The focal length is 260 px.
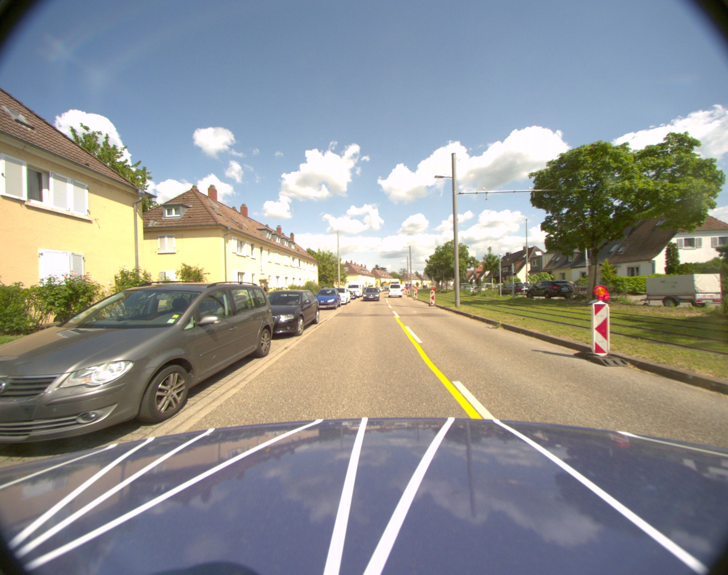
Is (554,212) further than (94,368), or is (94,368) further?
(554,212)

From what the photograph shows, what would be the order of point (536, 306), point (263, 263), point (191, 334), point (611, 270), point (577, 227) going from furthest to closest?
point (611, 270)
point (263, 263)
point (577, 227)
point (536, 306)
point (191, 334)

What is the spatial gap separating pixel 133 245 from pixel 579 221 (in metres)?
26.9

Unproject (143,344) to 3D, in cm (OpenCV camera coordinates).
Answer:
(-257, 63, 296)

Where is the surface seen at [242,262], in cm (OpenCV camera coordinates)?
(-1100, -245, 2289)

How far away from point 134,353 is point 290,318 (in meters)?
4.85

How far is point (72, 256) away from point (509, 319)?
17.4 metres

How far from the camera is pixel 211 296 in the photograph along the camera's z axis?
13.8ft

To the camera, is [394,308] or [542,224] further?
[542,224]

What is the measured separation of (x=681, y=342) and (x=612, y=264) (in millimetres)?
27565

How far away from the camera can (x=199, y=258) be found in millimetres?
19962

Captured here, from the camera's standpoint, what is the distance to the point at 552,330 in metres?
8.03

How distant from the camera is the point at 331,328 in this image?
10488 millimetres

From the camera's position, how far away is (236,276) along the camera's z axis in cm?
2184

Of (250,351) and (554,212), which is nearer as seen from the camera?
(250,351)

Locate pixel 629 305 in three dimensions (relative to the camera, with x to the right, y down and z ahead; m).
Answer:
(13.95, 0.78, 13.50)

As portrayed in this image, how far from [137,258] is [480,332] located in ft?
52.2

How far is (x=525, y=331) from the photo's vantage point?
804 cm

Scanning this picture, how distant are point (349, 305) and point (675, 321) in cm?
1843

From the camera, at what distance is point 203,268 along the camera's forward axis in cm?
1995

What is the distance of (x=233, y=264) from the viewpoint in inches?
849

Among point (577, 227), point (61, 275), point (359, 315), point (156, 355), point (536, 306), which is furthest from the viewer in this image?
point (577, 227)

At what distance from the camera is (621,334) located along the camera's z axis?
7.38 metres
